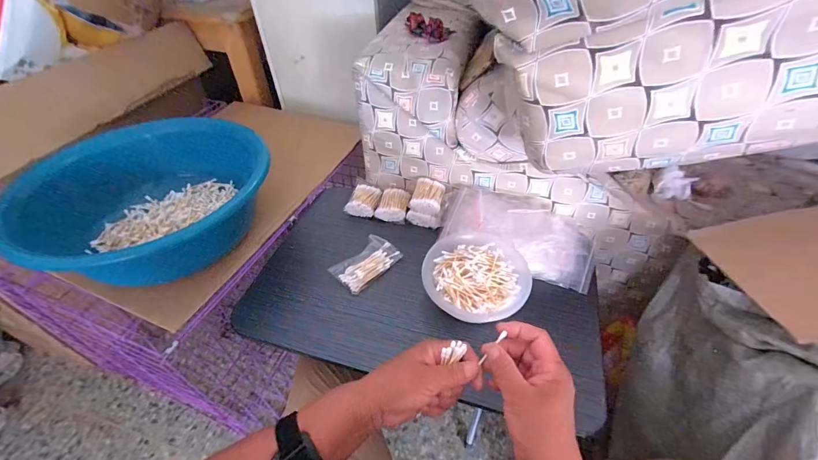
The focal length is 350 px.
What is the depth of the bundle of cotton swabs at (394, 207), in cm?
73.9
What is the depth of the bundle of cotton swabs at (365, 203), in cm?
75.3
